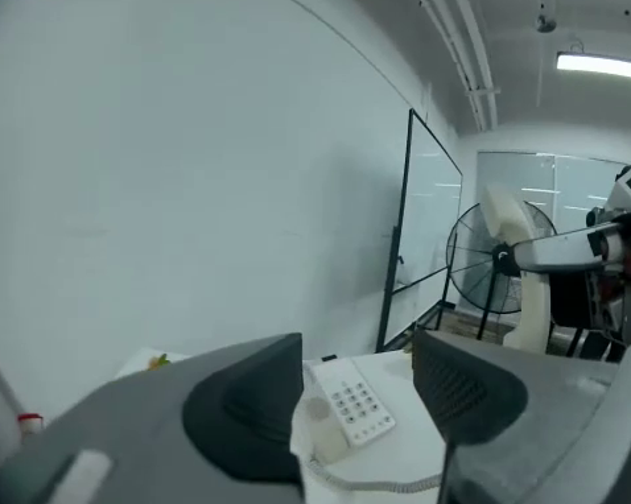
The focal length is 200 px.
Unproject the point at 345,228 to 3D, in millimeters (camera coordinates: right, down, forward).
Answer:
(152, -120, 1022)

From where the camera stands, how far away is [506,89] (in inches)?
55.47

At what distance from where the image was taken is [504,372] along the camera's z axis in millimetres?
36

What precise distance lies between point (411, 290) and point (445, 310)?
3.748 feet

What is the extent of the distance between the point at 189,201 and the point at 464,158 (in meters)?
3.014

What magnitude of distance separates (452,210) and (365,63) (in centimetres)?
121.8

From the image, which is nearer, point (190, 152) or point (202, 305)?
point (190, 152)

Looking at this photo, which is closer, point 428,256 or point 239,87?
point 239,87

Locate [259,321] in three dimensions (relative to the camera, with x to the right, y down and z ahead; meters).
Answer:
(-0.234, 0.284, 0.812)

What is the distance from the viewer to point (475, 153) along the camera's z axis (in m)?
1.928

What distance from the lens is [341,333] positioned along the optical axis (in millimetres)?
1163

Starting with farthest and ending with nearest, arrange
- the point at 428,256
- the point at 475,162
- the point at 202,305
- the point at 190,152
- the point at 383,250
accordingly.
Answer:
the point at 475,162
the point at 383,250
the point at 428,256
the point at 202,305
the point at 190,152

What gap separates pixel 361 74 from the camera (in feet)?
2.797

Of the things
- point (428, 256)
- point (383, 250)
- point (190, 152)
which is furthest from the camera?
point (383, 250)

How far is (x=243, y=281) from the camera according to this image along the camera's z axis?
74.2cm

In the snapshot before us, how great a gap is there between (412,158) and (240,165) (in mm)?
714

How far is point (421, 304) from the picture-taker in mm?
1954

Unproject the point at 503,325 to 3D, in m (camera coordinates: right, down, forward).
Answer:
(2.308, 1.000, 1.780)

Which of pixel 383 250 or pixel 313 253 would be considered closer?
pixel 313 253

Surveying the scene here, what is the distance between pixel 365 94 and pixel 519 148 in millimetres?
2328

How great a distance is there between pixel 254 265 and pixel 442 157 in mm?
1250

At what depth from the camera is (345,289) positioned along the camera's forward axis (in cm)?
111.4

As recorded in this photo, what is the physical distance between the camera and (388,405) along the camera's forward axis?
1.205 feet
